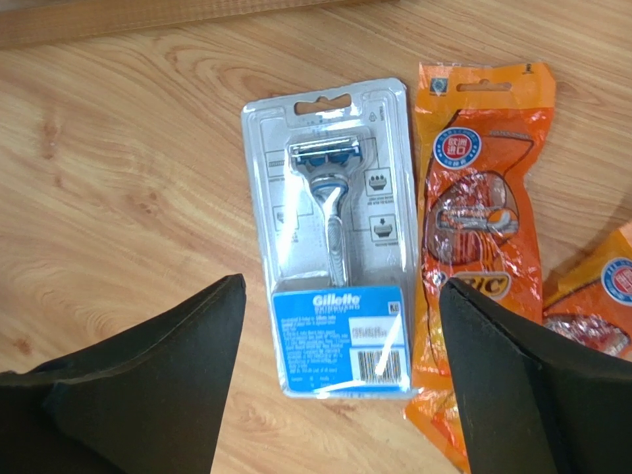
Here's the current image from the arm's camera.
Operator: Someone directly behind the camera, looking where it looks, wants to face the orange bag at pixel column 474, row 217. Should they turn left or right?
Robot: right
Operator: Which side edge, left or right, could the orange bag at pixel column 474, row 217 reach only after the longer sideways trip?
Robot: left
